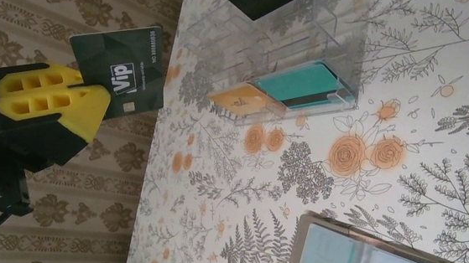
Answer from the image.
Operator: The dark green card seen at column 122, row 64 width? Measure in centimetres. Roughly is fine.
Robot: approx. 5cm
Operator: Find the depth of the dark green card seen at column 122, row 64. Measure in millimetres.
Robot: approx. 223mm
